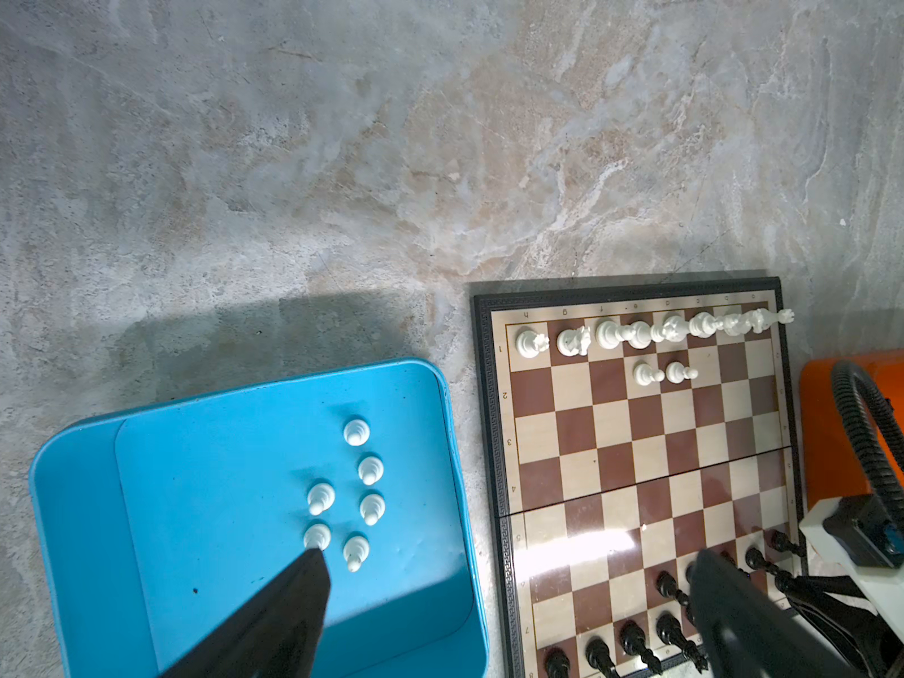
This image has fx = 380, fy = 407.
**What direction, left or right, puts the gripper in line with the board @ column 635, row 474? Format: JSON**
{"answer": "right"}

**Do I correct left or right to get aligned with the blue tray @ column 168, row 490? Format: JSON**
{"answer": "left"}

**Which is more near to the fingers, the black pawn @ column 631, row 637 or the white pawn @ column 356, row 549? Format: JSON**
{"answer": "white pawn"}

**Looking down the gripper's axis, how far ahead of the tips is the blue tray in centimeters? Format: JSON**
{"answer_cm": 10.6}

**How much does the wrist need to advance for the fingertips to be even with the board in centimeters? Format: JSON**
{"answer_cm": 16.4}

